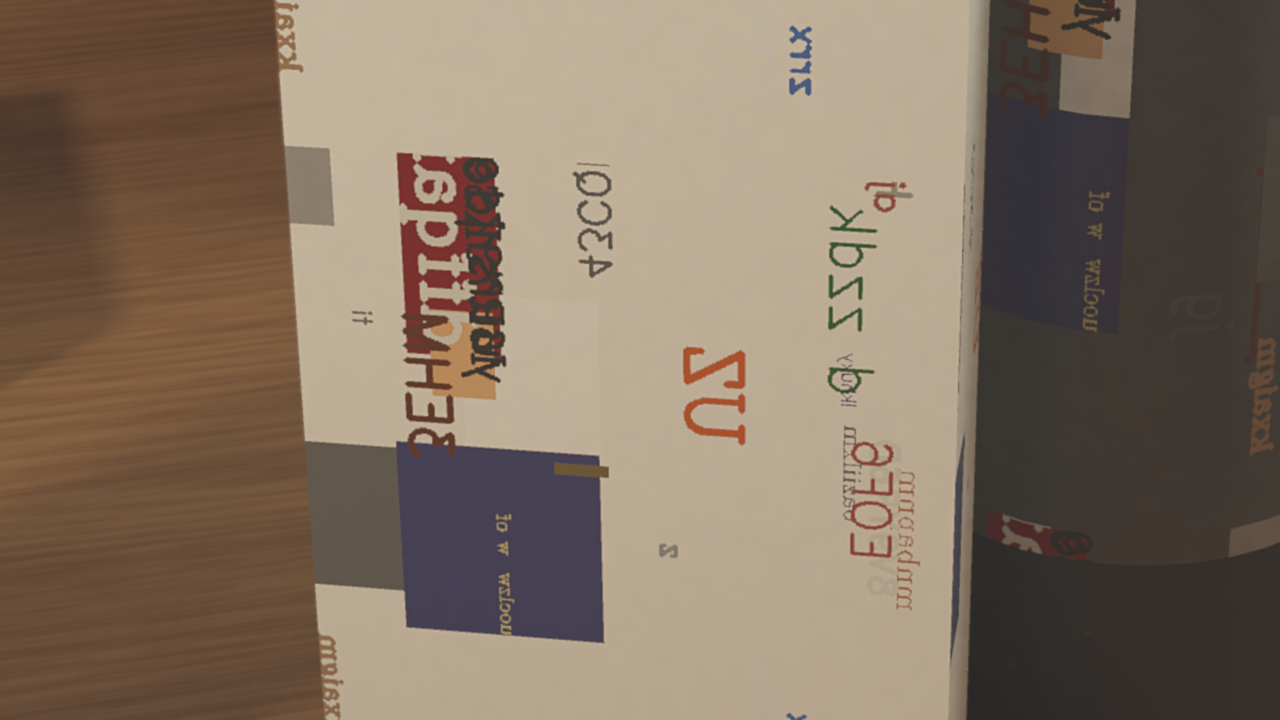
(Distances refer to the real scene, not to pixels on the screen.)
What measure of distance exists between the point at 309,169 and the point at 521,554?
0.066m

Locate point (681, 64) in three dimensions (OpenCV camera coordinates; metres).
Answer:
(0.006, -0.039, 0.483)

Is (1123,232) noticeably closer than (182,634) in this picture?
Yes

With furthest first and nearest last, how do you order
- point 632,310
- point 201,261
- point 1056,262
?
point 201,261 → point 1056,262 → point 632,310

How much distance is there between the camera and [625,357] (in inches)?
19.91

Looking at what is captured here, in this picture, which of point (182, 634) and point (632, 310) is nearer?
point (632, 310)

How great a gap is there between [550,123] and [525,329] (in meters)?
0.032

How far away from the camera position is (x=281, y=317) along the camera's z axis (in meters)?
0.722

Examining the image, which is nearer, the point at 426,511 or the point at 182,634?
the point at 426,511

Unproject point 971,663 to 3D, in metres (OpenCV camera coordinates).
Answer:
(0.053, 0.049, 0.582)

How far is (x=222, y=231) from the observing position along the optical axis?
29.75 inches

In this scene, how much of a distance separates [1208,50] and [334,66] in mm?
126

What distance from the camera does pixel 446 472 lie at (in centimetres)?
52.0

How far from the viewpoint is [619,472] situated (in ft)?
1.689

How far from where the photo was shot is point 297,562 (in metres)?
0.641

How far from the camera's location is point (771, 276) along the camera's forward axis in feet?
1.627

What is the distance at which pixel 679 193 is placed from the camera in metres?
0.492

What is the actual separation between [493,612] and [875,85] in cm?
10.3

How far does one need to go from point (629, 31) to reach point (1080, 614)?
13.8cm

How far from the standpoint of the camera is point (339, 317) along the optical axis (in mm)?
510

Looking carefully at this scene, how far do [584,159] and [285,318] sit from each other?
23.9 cm

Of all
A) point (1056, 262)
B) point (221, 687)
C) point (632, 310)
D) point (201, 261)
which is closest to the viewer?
point (632, 310)

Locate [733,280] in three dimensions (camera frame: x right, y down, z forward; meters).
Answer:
(0.013, -0.011, 0.497)
